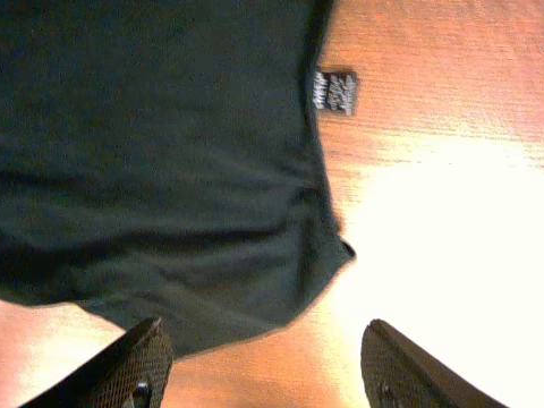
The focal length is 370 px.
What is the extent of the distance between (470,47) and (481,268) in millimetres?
135

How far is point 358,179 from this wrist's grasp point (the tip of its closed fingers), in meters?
0.139

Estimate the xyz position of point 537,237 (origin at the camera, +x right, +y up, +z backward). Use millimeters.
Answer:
(160, -20, -223)

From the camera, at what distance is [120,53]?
0.190 metres

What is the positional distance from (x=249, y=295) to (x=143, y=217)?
0.089 meters

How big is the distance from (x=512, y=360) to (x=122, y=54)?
0.330 metres

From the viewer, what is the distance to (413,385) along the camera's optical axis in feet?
0.220

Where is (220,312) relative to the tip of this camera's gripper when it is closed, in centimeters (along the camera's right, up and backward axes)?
(-3.5, -4.4, -17.2)

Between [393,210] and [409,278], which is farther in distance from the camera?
[409,278]

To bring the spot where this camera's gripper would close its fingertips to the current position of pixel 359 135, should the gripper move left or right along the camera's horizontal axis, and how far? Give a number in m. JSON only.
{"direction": "right", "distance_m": 0.050}

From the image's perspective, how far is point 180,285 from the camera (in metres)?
0.257

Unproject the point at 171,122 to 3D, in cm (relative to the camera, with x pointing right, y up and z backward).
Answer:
(-5.7, 4.6, -20.5)

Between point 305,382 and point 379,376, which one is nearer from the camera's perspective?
point 379,376

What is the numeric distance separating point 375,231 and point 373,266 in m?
0.027

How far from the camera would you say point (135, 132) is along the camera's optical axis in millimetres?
209

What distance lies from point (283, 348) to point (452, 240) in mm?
145

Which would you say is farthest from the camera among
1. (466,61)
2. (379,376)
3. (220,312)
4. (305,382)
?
(305,382)

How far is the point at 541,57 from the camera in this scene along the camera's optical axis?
0.586 ft

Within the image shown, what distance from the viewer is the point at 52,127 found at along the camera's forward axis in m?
0.211

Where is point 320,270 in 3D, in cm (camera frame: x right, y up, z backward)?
(3.1, -4.3, -24.1)

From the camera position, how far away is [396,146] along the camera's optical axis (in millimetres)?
204

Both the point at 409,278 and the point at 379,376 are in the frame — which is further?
the point at 409,278

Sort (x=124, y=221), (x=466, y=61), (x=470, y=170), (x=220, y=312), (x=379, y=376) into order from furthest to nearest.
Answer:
(x=220, y=312), (x=124, y=221), (x=470, y=170), (x=466, y=61), (x=379, y=376)

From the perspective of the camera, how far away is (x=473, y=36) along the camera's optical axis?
0.579 feet

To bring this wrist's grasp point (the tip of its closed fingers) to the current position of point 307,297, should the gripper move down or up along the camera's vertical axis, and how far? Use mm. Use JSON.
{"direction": "down", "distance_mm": 29}

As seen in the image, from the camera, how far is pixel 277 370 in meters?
0.293

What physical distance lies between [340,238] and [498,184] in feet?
0.308
